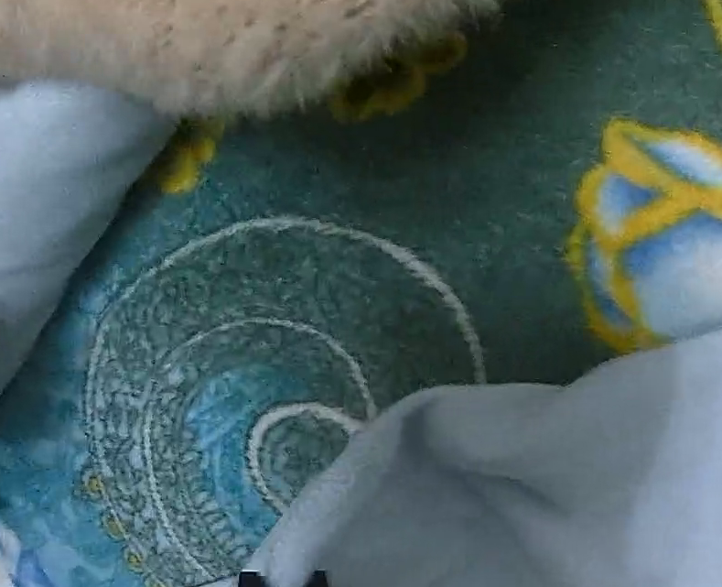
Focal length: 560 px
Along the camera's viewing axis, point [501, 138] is 12.4 cm out.
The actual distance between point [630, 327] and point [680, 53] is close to 6.9 cm.
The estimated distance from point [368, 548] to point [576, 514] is 4.8 cm.
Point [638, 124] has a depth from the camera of 11.6 cm.
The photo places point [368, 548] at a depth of 11.5 cm.
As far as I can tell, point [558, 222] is 12.2 cm from the camera.
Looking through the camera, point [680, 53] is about 11.2 cm away.
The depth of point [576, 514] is 11.1 cm.
